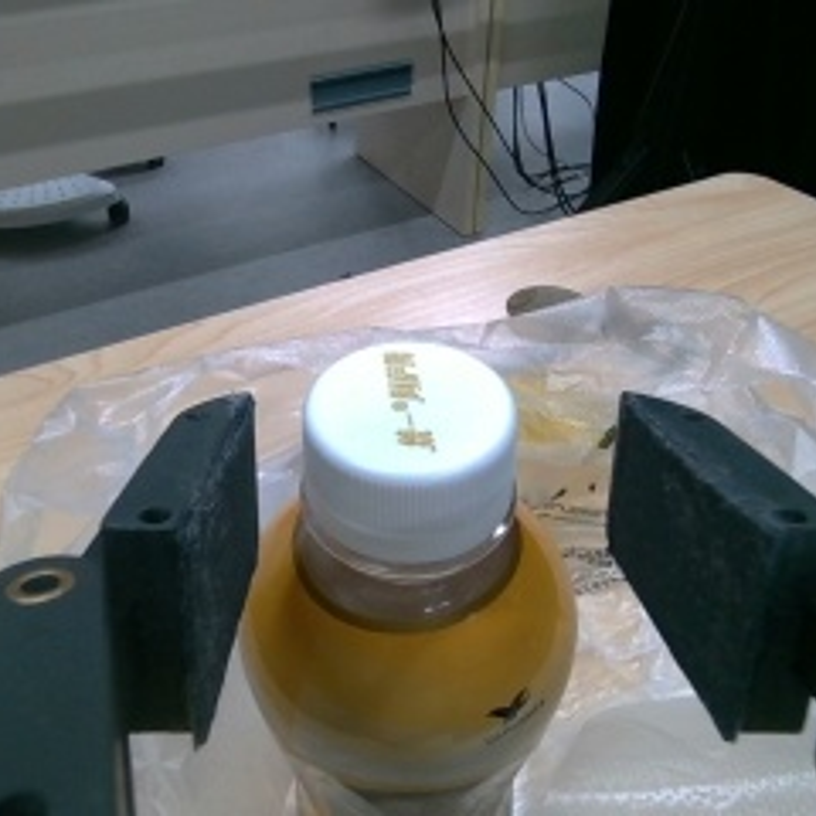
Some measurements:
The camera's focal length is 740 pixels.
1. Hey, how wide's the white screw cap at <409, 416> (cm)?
2.8 cm
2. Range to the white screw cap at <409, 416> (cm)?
10.0 cm
